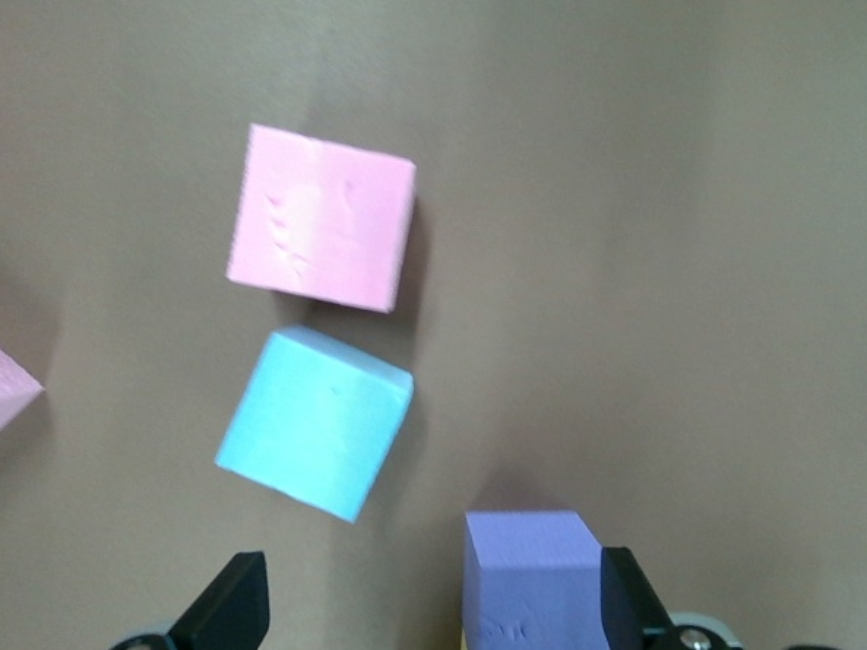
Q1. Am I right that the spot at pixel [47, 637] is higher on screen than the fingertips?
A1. No.

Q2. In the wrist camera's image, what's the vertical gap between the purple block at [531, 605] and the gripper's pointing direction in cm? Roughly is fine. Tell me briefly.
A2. Shift 6 cm down to line up.

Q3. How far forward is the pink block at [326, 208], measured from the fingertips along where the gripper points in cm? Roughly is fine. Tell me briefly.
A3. The pink block at [326, 208] is 7 cm ahead.

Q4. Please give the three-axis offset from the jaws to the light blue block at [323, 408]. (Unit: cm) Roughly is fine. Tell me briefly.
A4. Roughly 5 cm left, 3 cm up and 7 cm forward.

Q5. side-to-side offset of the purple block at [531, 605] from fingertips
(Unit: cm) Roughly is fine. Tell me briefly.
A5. About 4 cm right, I think.

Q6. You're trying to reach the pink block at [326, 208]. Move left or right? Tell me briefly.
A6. Pretty sure it's left.

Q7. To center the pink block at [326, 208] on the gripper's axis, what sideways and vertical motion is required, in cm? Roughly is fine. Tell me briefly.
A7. It's 5 cm left and 11 cm up.

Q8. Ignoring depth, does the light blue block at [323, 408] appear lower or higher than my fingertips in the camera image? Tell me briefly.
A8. In the camera image, the light blue block at [323, 408] appears higher than the fingertips.

